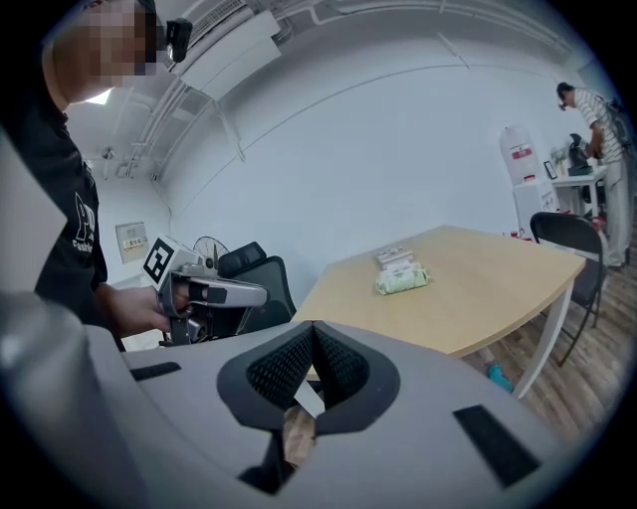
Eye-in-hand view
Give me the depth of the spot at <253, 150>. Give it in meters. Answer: Somewhere near 1.306 m.
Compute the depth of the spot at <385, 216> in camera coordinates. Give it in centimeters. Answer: It's 109.0 cm away.
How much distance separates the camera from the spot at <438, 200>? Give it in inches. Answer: Maybe 37.0 in.
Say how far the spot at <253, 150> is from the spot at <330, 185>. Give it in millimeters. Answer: I'd say 911 mm.
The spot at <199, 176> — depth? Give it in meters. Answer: It's 1.583 m away.
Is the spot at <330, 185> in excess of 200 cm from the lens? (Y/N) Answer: N
